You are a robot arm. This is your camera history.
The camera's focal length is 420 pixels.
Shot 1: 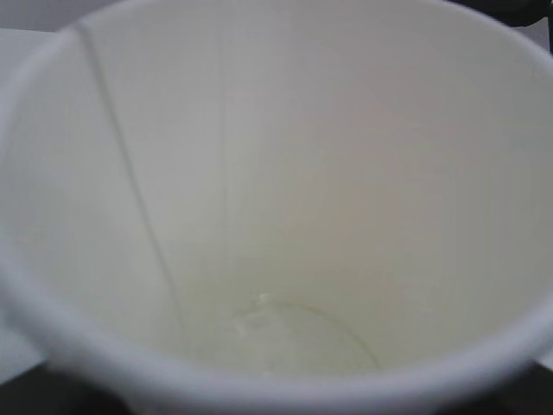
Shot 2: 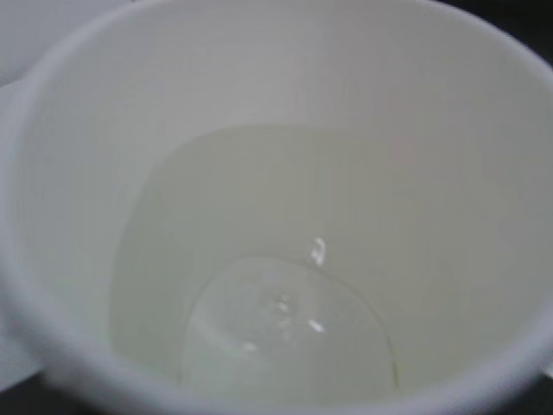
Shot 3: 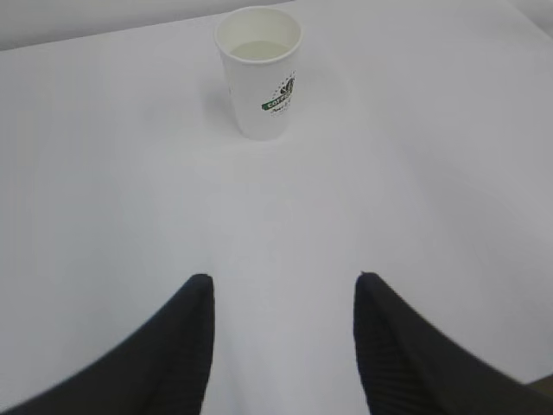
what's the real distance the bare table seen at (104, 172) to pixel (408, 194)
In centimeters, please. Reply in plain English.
Around 32.1 cm, point to point.
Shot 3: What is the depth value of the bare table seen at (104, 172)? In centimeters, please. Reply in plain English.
Estimated at 46.1 cm.
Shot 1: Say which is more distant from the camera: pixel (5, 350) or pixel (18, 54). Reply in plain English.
Probably pixel (18, 54).
